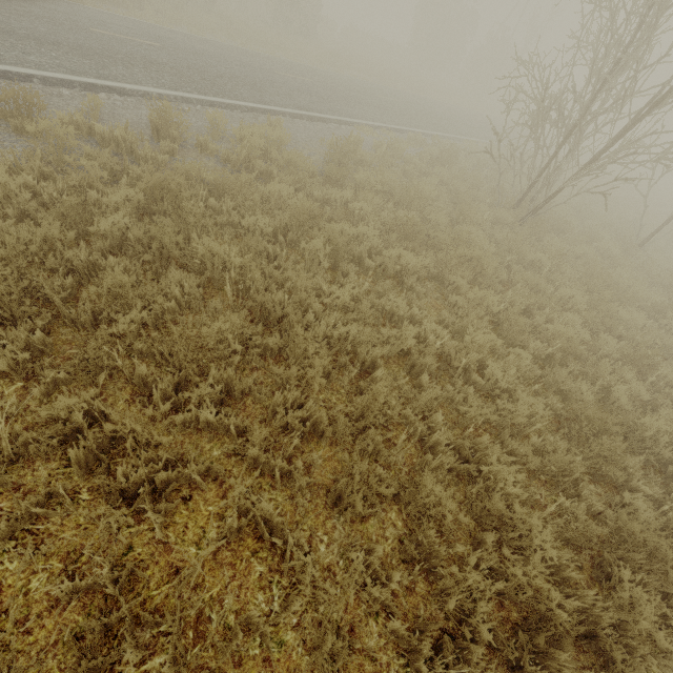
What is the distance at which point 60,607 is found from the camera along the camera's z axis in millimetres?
2084

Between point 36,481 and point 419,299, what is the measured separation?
5.20m

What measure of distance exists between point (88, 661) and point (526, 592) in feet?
10.4

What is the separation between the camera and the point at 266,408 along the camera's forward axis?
3.50 m

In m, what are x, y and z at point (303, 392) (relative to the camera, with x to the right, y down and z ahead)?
(-0.34, 0.58, 3.49)

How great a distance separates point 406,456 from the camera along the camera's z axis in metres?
3.63

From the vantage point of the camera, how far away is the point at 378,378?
3.61 metres

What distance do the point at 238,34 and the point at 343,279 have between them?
18.3 metres

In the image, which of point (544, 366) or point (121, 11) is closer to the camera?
point (544, 366)

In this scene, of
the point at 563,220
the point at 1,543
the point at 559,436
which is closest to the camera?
the point at 1,543

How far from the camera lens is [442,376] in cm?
468

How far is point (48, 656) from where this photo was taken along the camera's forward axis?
1.96m

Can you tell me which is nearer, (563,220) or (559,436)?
(559,436)

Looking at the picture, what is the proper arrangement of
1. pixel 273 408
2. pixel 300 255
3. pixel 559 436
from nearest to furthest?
pixel 273 408
pixel 559 436
pixel 300 255

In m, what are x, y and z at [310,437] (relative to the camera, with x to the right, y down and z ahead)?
(-0.26, 1.03, 3.43)

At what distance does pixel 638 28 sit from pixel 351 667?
472 inches

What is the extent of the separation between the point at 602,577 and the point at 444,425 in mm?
2013

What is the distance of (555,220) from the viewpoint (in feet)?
34.1

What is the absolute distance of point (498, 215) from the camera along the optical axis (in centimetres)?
917

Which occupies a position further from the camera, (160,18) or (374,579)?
(160,18)

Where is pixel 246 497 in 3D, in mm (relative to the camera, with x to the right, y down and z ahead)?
(-748, 1343, 2799)

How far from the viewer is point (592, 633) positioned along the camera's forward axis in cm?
284
